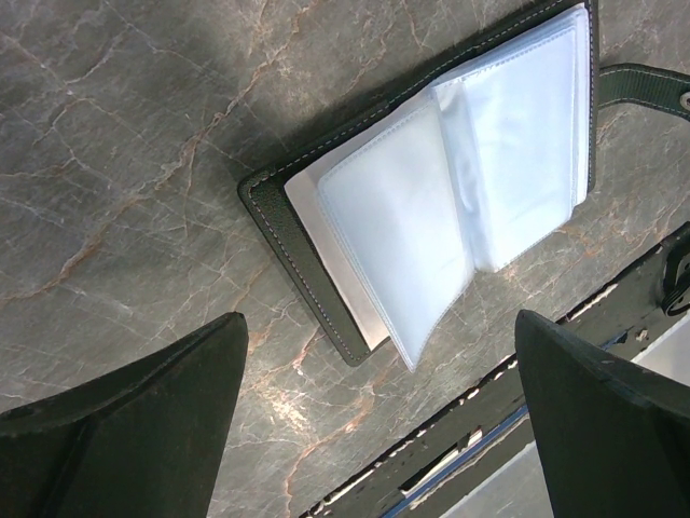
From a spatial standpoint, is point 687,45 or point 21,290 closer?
point 21,290

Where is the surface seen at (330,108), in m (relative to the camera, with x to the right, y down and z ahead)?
(-0.005, -0.051, 0.159)

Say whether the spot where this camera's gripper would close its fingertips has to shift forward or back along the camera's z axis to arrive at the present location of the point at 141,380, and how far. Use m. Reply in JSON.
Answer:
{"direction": "back", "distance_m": 0.056}

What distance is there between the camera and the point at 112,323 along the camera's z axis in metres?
0.165

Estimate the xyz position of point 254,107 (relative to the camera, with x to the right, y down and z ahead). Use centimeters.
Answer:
(-2.8, -4.7, 14.9)

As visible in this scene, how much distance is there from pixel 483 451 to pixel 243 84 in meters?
0.305

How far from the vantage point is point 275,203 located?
158 mm

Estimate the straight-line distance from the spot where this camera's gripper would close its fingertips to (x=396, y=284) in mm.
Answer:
35

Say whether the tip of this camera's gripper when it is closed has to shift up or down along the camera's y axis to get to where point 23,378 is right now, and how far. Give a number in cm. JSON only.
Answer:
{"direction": "down", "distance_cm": 2.0}

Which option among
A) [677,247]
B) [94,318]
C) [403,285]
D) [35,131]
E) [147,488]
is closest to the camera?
[147,488]

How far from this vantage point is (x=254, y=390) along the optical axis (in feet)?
0.685

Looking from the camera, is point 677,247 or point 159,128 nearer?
point 159,128

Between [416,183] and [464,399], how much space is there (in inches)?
7.04

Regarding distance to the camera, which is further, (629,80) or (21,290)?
(629,80)

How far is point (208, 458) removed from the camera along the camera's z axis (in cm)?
11.7

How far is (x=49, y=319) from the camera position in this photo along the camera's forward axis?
155 millimetres

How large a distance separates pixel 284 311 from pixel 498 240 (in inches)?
3.91

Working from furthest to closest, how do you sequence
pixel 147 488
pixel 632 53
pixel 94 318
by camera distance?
pixel 632 53 > pixel 94 318 > pixel 147 488

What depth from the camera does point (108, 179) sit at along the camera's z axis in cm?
14.2

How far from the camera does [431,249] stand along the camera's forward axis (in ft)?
0.609

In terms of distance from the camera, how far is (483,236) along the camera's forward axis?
0.203 metres

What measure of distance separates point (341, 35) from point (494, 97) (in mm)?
62

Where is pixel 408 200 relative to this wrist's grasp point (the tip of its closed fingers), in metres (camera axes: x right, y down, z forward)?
(0.012, -0.040, 0.020)

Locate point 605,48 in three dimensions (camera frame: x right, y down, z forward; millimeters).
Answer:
(116, -94, 198)

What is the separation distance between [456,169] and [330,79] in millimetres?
61

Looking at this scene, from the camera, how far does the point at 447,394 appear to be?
280 mm

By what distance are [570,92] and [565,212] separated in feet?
0.200
